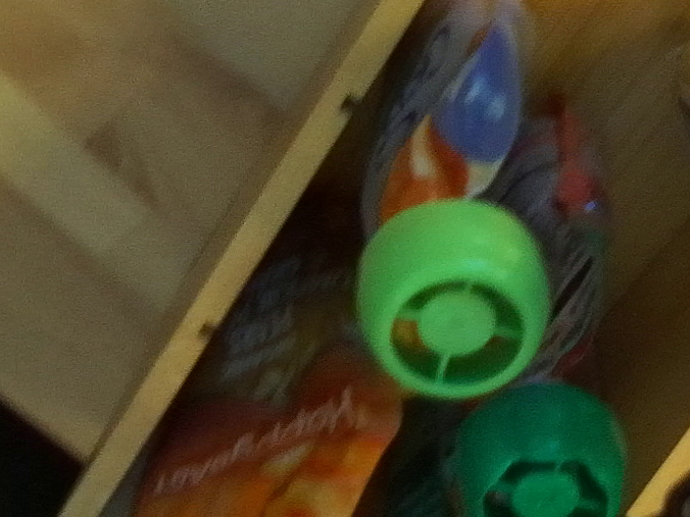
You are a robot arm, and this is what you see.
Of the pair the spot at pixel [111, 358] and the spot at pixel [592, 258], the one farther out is the spot at pixel [111, 358].
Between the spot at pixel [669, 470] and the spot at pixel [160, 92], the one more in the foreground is the spot at pixel [669, 470].
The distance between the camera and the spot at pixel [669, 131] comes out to twelve inches.
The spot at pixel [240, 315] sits twelve inches from the camera.
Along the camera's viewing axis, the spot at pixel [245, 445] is eleven inches out.
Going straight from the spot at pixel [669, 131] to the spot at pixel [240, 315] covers five inches.
